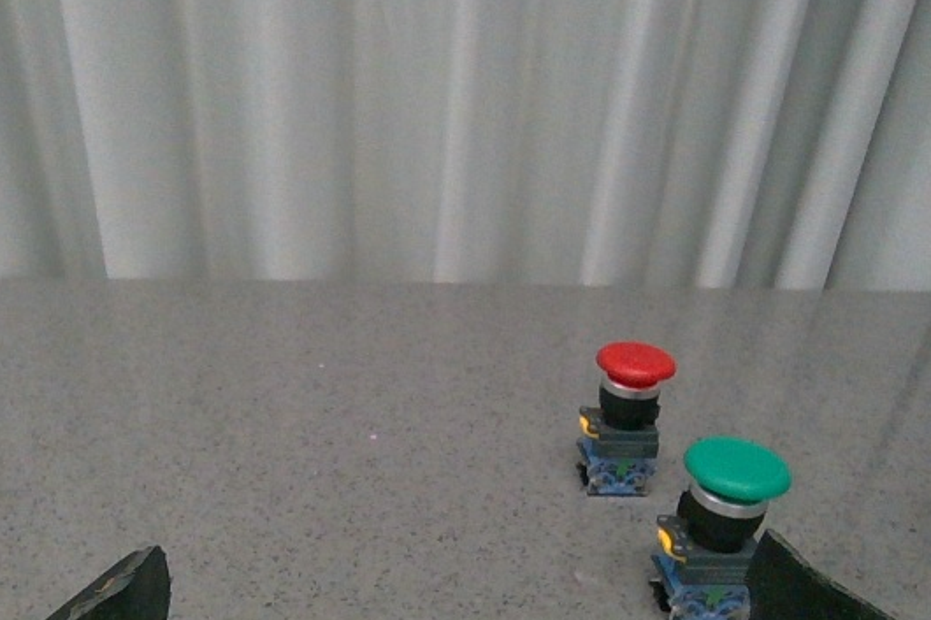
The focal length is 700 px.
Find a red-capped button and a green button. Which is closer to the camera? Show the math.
Red-capped button: at (631, 362), depth ≈ 34.2 cm
Green button: at (736, 468), depth ≈ 26.2 cm
Compare the depths: 26.2 < 34.2
Closer to the camera: green button
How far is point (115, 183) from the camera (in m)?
0.63
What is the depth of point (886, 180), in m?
0.63
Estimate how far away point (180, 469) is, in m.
0.39
